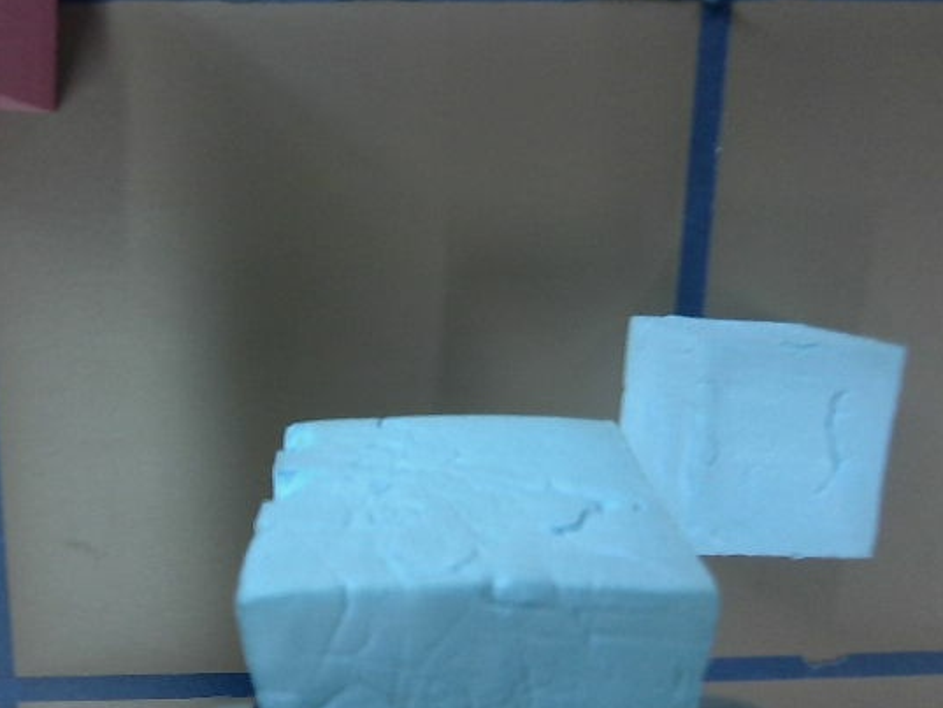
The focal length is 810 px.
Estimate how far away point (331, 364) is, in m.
0.276
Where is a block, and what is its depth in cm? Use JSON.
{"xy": [759, 422], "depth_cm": 22.2}
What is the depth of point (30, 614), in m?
0.289
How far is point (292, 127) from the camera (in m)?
0.262
